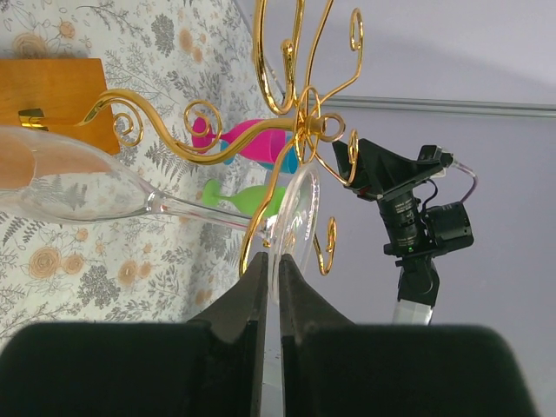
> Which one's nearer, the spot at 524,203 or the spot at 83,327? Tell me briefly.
The spot at 83,327 is closer.
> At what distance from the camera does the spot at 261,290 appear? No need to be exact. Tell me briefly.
Depth: 10 cm.
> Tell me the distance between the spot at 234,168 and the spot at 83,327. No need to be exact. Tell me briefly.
83 cm
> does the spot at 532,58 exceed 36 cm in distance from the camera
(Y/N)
Y.
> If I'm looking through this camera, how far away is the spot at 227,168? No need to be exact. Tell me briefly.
Somewhere near 81 cm.
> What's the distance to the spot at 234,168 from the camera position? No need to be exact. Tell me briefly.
The depth is 85 cm.
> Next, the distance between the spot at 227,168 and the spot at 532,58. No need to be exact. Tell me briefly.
It comes to 74 cm.
